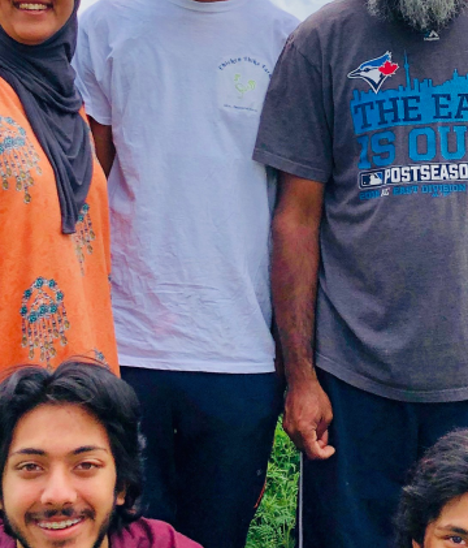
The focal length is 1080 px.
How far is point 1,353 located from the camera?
2285mm

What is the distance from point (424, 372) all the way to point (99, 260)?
80 centimetres

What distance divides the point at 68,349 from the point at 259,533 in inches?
57.3

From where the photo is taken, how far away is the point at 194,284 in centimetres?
262

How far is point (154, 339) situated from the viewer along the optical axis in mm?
2632

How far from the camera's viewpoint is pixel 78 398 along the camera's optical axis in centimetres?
200

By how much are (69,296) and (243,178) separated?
58 cm

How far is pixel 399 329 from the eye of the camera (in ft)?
8.26

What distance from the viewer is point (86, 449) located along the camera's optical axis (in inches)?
78.0

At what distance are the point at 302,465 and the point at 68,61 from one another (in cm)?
115

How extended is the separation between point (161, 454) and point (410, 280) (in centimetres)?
76

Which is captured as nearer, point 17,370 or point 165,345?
point 17,370

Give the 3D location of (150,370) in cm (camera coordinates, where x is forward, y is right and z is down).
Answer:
(263, -21, 24)

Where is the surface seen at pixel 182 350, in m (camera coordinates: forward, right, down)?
(2.61, -0.12, 0.19)

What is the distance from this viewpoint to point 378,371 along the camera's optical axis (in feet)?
8.31

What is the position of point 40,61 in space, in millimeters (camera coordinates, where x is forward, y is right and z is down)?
(2444, -437, -480)

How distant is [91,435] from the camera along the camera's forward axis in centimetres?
199

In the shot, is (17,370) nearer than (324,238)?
Yes

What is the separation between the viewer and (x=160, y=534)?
6.83 feet

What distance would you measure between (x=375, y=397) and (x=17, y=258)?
0.90m

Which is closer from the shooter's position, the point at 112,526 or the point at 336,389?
the point at 112,526
